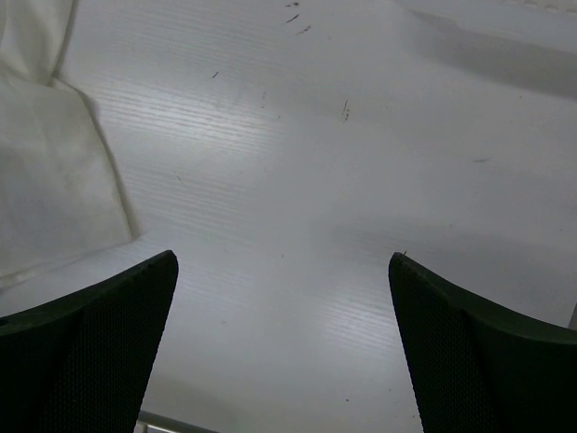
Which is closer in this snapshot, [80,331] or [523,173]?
[80,331]

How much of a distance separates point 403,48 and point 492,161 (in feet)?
0.396

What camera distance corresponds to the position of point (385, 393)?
0.344 metres

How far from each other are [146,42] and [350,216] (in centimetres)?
23.7

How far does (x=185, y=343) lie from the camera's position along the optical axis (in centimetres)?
36.2

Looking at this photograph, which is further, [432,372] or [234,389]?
[234,389]

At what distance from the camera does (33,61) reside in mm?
336

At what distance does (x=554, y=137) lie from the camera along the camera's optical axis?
0.964 feet

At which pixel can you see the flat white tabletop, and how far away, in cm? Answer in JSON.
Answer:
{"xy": [297, 196], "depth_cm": 32.6}

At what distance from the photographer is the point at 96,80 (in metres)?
0.333

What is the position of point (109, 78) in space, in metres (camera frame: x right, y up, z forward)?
(-0.162, 0.125, 0.331)

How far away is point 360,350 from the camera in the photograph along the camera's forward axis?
34.0 centimetres

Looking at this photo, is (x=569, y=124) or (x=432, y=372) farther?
(x=569, y=124)

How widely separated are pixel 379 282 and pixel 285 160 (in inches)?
5.43

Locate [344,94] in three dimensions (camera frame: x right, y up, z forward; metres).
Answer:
(0.047, 0.103, 0.308)

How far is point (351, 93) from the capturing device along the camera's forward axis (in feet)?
1.008

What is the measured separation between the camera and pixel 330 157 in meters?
0.317

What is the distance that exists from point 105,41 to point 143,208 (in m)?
0.153
